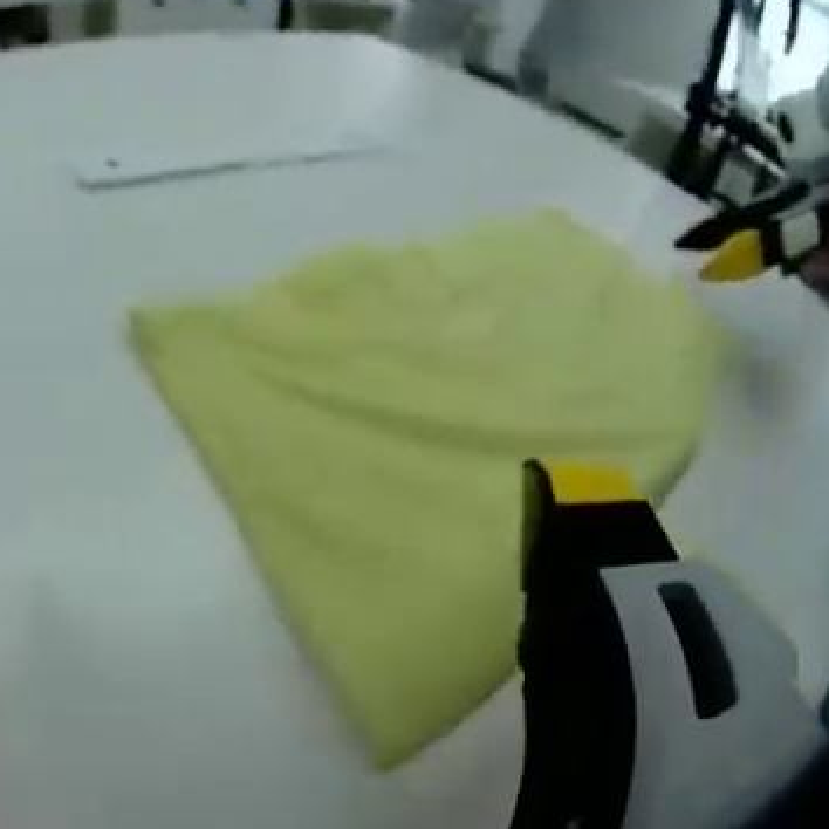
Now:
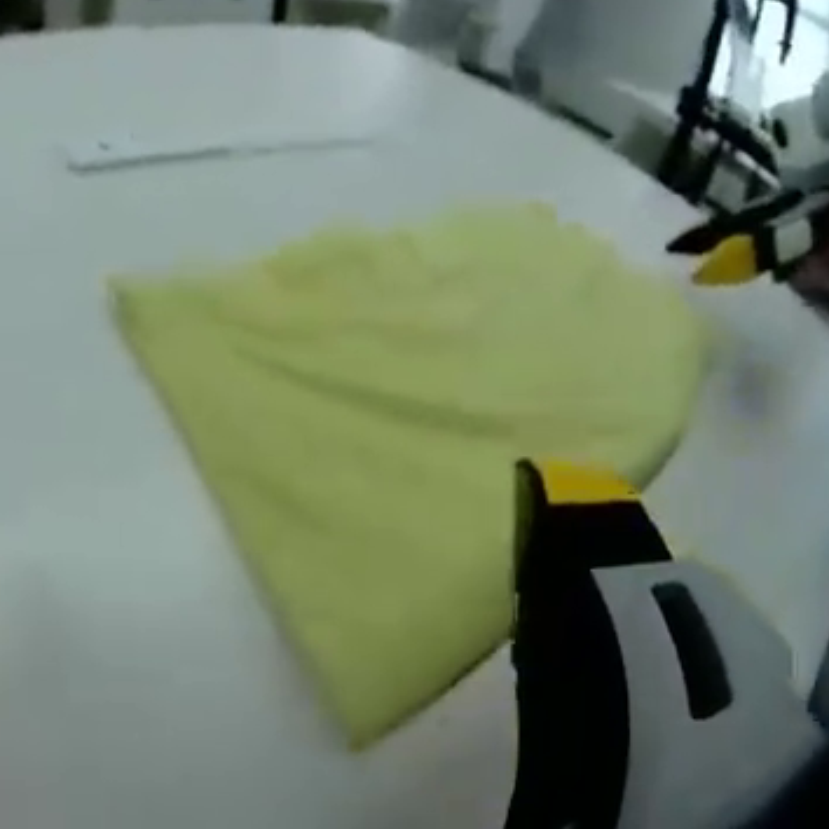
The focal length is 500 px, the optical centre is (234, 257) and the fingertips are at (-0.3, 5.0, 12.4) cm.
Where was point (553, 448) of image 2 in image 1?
[564, 453]
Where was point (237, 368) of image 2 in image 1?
[254, 390]
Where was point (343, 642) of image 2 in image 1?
[360, 657]
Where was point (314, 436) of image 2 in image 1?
[332, 457]
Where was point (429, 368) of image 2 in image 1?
[446, 385]
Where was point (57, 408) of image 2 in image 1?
[70, 431]
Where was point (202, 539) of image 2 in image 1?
[220, 558]
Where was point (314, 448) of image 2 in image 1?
[332, 469]
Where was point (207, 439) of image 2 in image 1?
[224, 461]
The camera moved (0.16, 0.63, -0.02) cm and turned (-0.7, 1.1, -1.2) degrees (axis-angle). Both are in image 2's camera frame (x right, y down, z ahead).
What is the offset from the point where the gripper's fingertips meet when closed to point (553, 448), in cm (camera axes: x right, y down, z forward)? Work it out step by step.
In image 1: (564, 453)
Lens distortion: too large to triangulate
Depth ≈ 17.4 cm
Right of the camera ≈ 14.0 cm
Down from the camera ≈ 8.4 cm
From the fingertips = (right, down, depth) − fingertips = (14.0, 8.4, 17.4) − (-0.3, 5.0, 12.4) = (14.3, 3.4, 5.0) cm
Between the fingers? no
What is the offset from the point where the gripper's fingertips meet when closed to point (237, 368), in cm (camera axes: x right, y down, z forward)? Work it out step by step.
In image 1: (254, 390)
Lens distortion: small
With the camera's turn undone = (254, 390) rotated by (0.7, -1.1, 1.2) degrees = (242, 384)
Parallax in y = 384 − 368 = 16 px
Pixels from centre = 384 − 257 = 127 px
Depth = (focal length × move down − pixels from centre × move ahead) / parallax = (500 × 0.63 − 127 × (-0.02)) / 16 = (315 − (-2.54)) / 16 = 317.54 / 16 = 19.8 cm
Right of the camera = (x − centre x) × depth / focal length = (237 − 234) × 19.8 / 500 = 0.1 cm
Down from the camera = (y − centre y) × depth / focal length = (368 − 257) × 19.8 / 500 = 4.4 cm
From the fingertips = (right, down, depth) − fingertips = (0.1, 4.4, 19.8) − (-0.3, 5.0, 12.4) = (0.4, -0.6, 7.4) cm
Between the fingers? no
